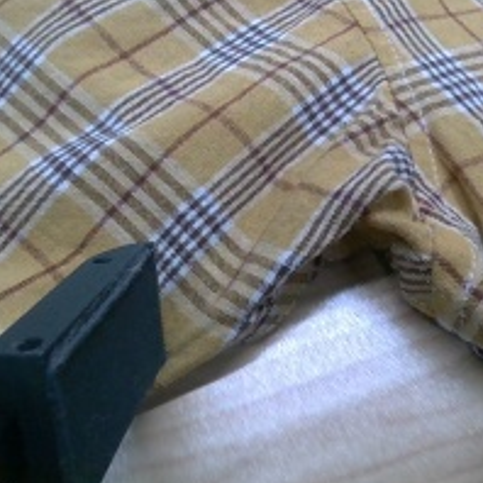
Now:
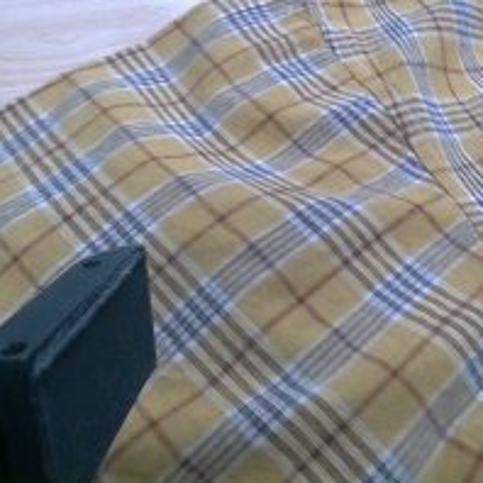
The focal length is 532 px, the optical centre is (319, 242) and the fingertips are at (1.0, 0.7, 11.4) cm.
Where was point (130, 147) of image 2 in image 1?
out of view
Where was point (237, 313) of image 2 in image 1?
[48, 66]
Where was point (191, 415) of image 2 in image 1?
out of view
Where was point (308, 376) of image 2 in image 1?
[123, 121]
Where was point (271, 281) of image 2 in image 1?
[89, 34]
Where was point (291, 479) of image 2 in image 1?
[100, 225]
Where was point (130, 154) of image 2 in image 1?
out of view
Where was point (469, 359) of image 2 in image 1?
[307, 103]
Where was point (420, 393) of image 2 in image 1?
[245, 133]
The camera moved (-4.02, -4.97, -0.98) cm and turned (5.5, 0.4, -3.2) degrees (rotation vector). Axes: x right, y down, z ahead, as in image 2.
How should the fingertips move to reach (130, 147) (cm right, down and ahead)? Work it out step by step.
In image 1: out of view, so can't triangulate
Estimated depth ≈ 16.8 cm
Right of the camera = (x - centre x) * depth / focal length = (130 - 319) * 16.8 / 532 = -6.0 cm
Down from the camera = (y - centre y) * depth / focal length = (147 - 242) * 16.8 / 532 = -3.0 cm
Offset = (right, down, depth) - fingertips = (-6.0, -3.0, 16.8) - (1.0, 0.7, 11.4) = (-7.0, -3.7, 5.4) cm
Between the fingers? no
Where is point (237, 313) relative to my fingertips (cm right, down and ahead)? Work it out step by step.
In image 1: (48, 66)
Lens distortion: small
Corrected for the turn = (48, 66) rotated by (-5.5, -0.4, 3.2) degrees = (60, 106)
Parallax in y = 106 - 313 = -207 px
Pixels from centre = 106 - 242 = -136 px
Depth = (focal length * move down - pixels from centre * move ahead) / parallax = (532 * (-4.97) - (-136) * (-0.98)) / (-207) = (-2644.04 - 133.28) / (-207) = -2777.32 / (-207) = 13.4 cm
Right of the camera = (x - centre x) * depth / focal length = (237 - 319) * 13.4 / 532 = -2.1 cm
Down from the camera = (y - centre y) * depth / focal length = (313 - 242) * 13.4 / 532 = 1.8 cm
Offset = (right, down, depth) - fingertips = (-2.1, 1.8, 13.4) - (1.0, 0.7, 11.4) = (-3.1, 1.1, 2.0) cm
Between the fingers? no
